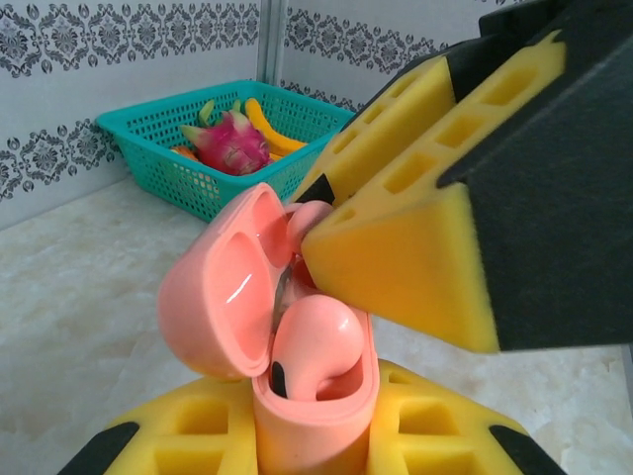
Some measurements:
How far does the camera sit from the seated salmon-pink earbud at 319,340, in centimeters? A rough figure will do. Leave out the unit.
6
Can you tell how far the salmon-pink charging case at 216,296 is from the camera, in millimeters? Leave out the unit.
57
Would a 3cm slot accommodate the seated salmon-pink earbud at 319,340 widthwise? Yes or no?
yes
